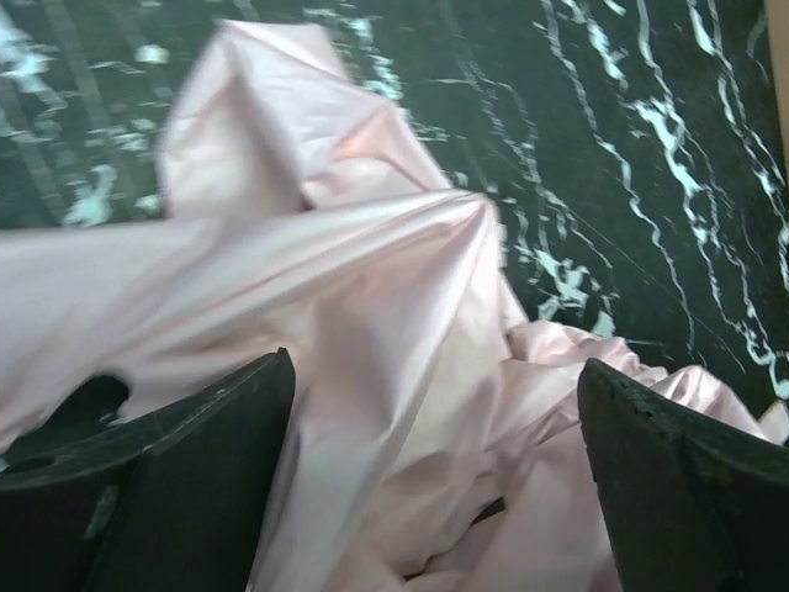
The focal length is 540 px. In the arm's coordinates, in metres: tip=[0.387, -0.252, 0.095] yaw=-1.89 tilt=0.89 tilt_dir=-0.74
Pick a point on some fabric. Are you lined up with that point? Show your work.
Fabric: pixel (323, 255)
Going straight down, the gripper lands at: (430, 364)
Offset right in the image ~ -0.025 m
Offset up in the image ~ 0.030 m
Image right, in the arm's axes = (cos(yaw), sin(yaw)) = (cos(-1.89), sin(-1.89)) = (-0.314, -0.949)
Image up, in the arm's axes = (-sin(yaw), cos(yaw)) = (0.949, -0.314)
Move = offset right * image right + offset up * image up = -0.025 * (-0.314, -0.949) + 0.030 * (0.949, -0.314) = (0.036, 0.014) m
Target = tip + move = (0.387, -0.252) + (0.036, 0.014) = (0.423, -0.238) m
Distance to move = sqrt(0.036**2 + 0.014**2) = 0.039 m
Lined up (within 0.02 m)? 0.039 >= 0.02, so no
